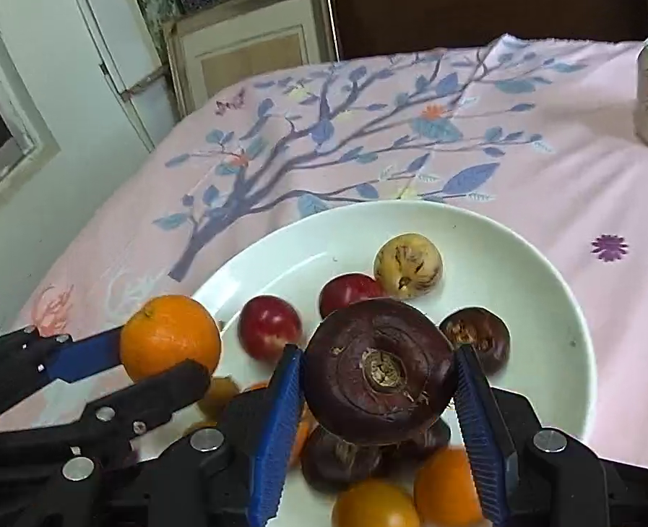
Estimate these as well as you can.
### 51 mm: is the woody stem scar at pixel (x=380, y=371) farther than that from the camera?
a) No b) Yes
b

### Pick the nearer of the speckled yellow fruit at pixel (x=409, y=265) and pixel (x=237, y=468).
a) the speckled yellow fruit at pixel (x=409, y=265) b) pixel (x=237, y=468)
b

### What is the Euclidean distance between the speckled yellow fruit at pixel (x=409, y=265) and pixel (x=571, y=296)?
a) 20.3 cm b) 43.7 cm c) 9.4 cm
c

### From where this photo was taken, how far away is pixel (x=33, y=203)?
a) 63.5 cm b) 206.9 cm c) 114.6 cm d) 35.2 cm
c

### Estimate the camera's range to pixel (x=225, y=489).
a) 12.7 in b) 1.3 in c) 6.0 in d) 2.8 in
d

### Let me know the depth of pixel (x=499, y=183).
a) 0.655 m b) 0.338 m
b

